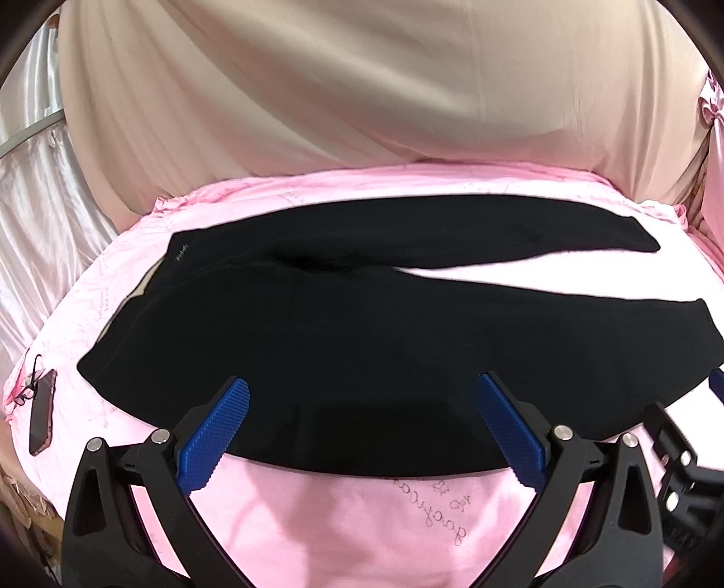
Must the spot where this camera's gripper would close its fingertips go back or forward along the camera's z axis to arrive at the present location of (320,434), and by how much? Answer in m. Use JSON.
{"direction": "forward", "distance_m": 0.063}

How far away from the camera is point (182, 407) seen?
8.09 inches

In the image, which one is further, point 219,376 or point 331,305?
point 331,305

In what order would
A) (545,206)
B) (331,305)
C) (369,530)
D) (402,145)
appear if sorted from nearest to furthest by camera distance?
(369,530)
(331,305)
(545,206)
(402,145)

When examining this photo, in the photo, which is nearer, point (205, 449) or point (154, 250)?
point (205, 449)

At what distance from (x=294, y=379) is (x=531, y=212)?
1.225 feet

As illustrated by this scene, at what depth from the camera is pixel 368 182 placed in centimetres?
47.9

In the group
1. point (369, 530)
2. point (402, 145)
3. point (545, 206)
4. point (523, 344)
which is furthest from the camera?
point (402, 145)

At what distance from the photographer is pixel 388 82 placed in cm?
30.7

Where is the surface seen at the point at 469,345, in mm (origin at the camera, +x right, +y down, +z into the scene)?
(97, 44, 232)

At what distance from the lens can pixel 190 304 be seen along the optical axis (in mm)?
283

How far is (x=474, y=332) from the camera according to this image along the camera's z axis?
239 millimetres

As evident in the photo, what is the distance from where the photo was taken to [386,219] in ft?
1.166

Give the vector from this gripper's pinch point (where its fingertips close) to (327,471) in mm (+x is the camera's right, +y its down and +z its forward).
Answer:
(-23, 94, 44)

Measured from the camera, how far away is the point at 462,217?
342 mm

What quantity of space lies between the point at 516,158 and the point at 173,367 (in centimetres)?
58.1

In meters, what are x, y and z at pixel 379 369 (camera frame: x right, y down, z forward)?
(0.017, 0.061, 0.226)

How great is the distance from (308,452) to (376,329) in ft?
0.399

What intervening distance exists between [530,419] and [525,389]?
0.510 ft

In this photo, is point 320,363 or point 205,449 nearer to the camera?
point 205,449

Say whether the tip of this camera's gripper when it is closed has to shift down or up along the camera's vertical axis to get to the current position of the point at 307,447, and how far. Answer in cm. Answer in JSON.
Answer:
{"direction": "down", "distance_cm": 8.0}

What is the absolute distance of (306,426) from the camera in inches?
7.81

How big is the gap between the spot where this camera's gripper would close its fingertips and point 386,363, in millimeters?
104

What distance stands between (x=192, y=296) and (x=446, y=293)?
0.938 feet

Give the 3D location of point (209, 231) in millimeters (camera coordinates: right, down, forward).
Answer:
(-257, -111, 423)

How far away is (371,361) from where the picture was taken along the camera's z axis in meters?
0.232

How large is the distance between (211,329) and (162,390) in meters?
0.086
